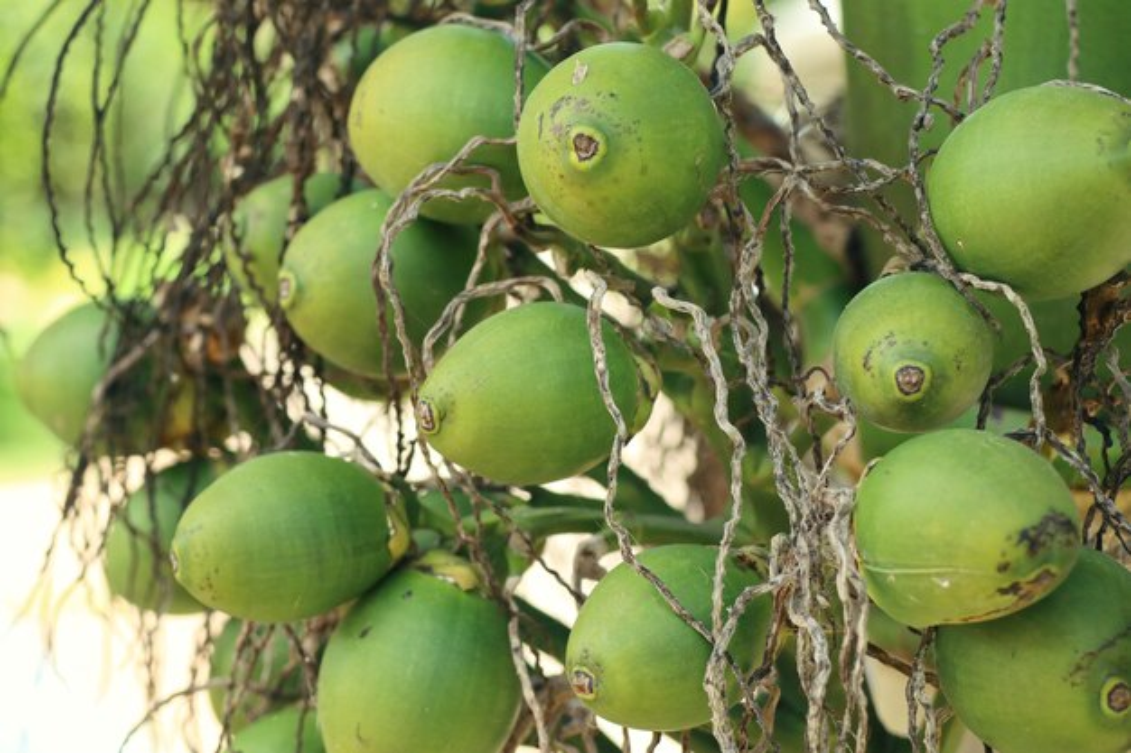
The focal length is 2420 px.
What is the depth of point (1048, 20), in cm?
63.2
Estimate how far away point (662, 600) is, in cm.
51.5
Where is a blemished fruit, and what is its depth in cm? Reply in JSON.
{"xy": [530, 396], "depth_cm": 53.5}
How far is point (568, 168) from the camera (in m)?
0.521
